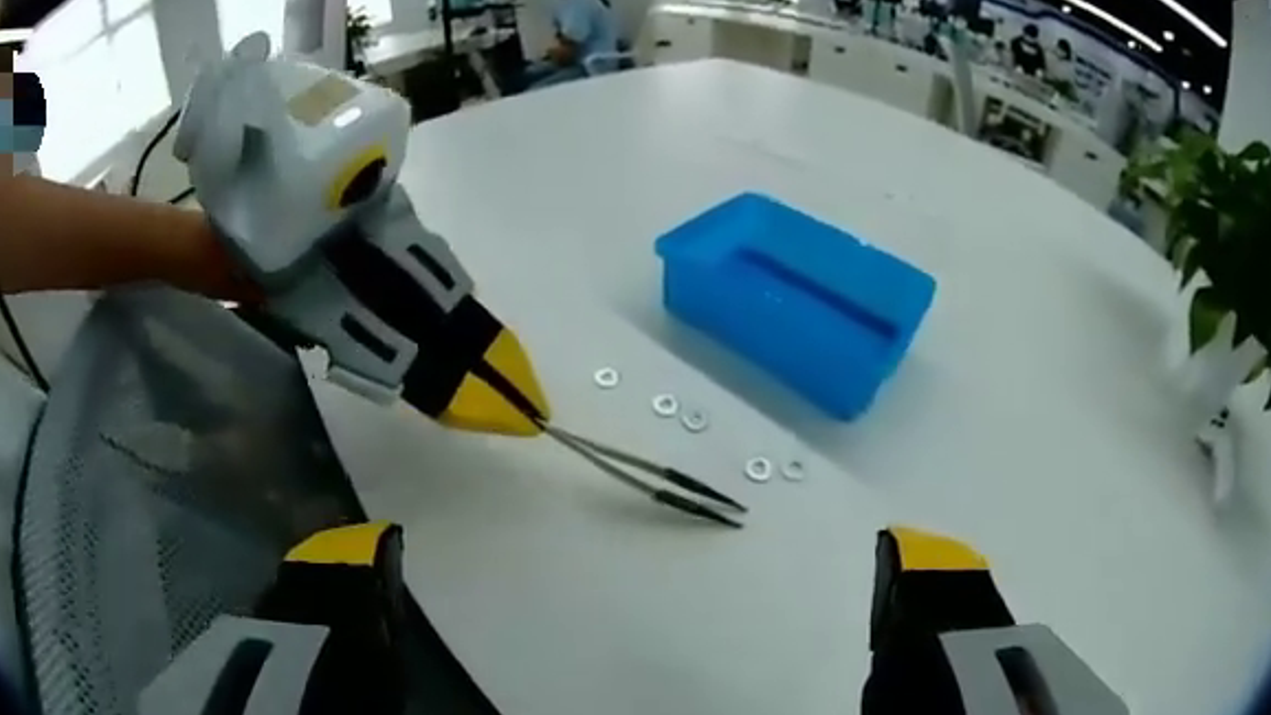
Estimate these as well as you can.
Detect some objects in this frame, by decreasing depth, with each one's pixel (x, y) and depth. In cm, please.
- gray mesh chair: [597, 64], 199.8 cm
- blue plastic bin: [823, 311], 32.8 cm

